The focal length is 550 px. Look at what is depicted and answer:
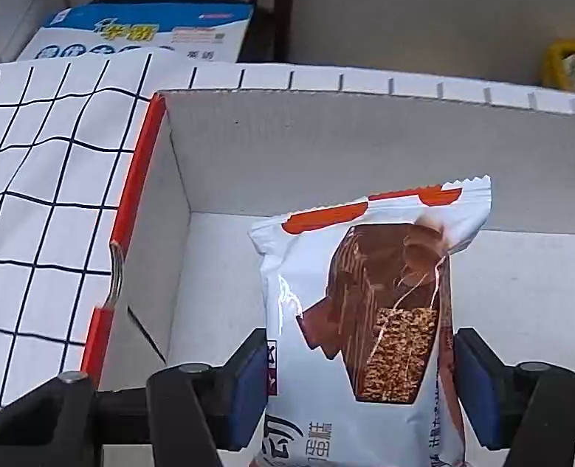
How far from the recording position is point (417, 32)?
43.53 inches

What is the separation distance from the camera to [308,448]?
0.127 meters

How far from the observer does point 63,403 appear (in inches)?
3.42

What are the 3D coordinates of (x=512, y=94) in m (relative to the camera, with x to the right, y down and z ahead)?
(0.166, -0.104, 0.377)

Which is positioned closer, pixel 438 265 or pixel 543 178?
pixel 438 265

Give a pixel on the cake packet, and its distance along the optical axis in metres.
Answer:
(370, 330), 0.128 metres

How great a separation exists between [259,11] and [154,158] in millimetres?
774

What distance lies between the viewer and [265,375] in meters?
0.130

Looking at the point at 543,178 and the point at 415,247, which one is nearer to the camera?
the point at 415,247

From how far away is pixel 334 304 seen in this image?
5.20 inches

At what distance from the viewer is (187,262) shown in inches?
12.72

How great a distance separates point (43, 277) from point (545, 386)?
12.06 inches

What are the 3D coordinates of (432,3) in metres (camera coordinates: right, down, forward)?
(0.291, -0.476, 1.039)

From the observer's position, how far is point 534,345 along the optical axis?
0.947 feet

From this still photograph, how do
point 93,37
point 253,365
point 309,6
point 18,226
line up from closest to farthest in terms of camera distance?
1. point 253,365
2. point 18,226
3. point 93,37
4. point 309,6

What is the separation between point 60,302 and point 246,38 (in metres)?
0.672

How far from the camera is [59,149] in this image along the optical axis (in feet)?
1.183

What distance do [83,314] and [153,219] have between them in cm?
9.2

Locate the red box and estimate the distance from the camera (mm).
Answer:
(133, 198), 230 mm
